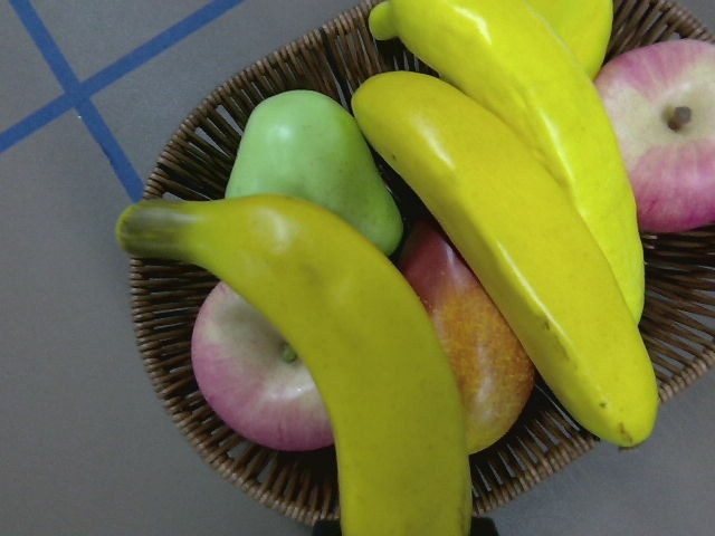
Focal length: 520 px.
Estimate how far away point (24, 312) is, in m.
0.280
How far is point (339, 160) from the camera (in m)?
0.212
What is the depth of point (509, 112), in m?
0.186
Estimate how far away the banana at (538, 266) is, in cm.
19.3
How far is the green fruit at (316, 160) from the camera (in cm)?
22.5
